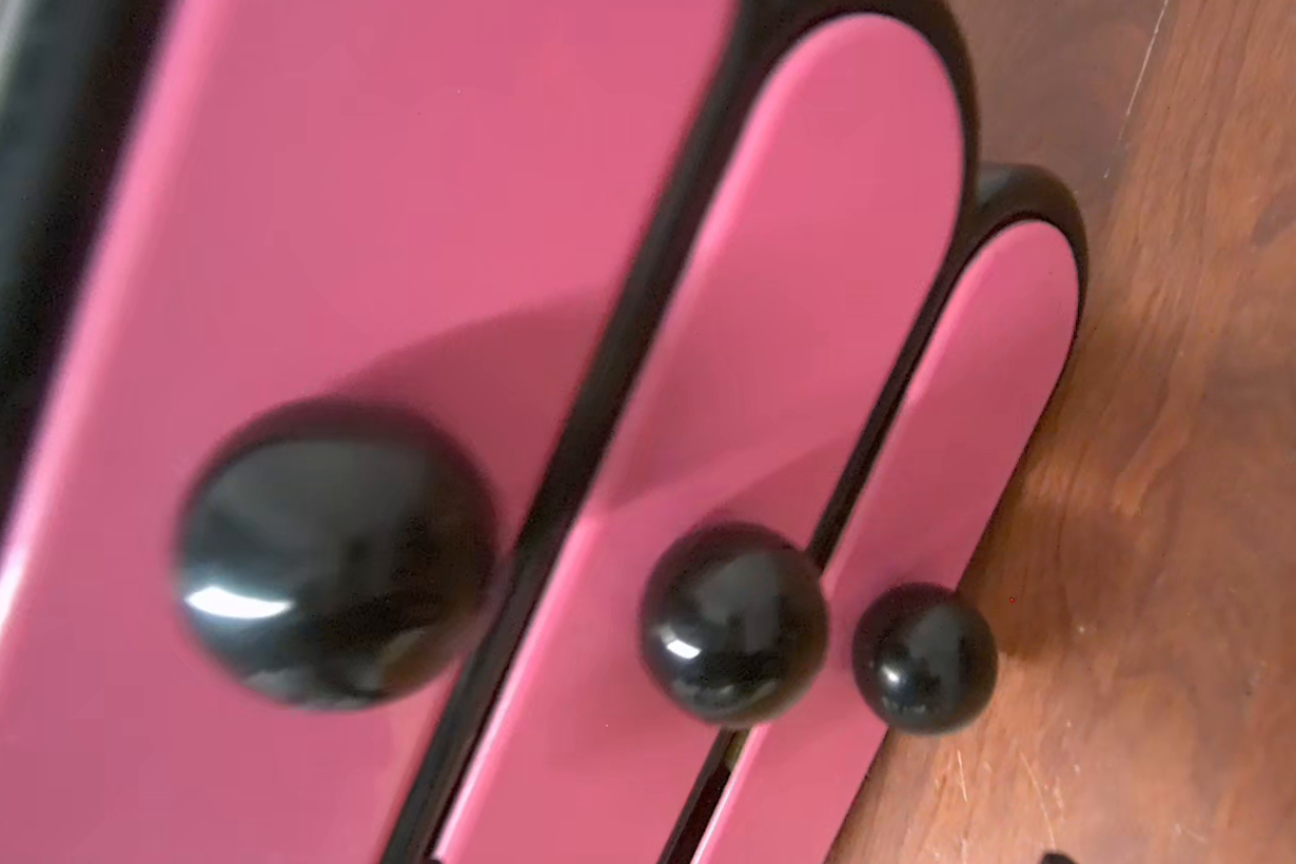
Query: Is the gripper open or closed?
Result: It can't be told, because the gripper's fingers aren't clearly visible in the photo.
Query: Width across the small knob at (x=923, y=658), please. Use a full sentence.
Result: From the image, the width of the small knob at (x=923, y=658) is estimated at 0.029 m.
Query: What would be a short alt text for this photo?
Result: Pink panels with round black knobs
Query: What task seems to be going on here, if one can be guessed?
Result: Possibly reaching for a knob
